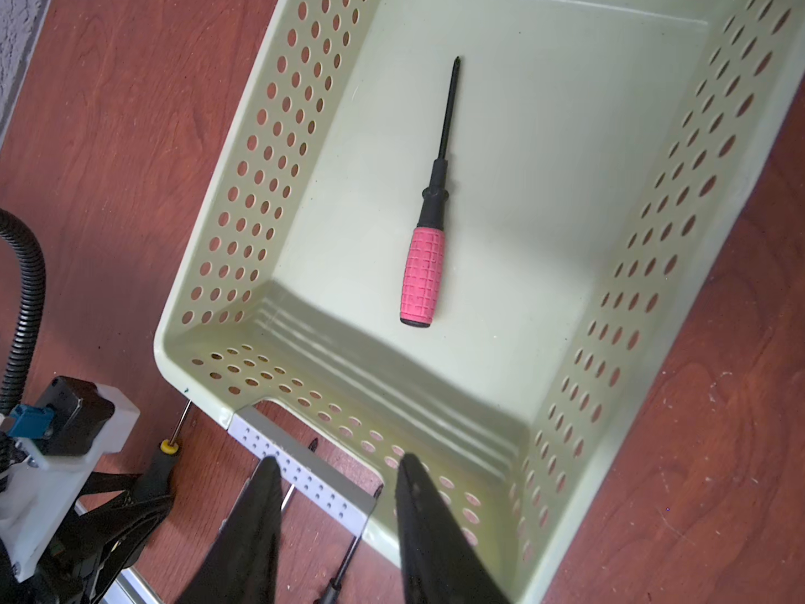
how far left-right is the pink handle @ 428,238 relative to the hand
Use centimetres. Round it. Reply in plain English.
Maybe 5 cm right.
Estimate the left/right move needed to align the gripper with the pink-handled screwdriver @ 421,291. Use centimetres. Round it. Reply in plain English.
My estimate is 4 cm right.
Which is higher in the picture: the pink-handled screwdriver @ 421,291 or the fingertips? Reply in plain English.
In the picture, the pink-handled screwdriver @ 421,291 appears higher than the fingertips.
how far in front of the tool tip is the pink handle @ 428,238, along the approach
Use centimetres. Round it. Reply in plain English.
Approx. 15 cm.
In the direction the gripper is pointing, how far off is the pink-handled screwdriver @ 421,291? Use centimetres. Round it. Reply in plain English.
Approximately 13 cm.
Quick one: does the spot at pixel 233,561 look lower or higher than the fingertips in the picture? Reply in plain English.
The spot at pixel 233,561 is lower in the picture.
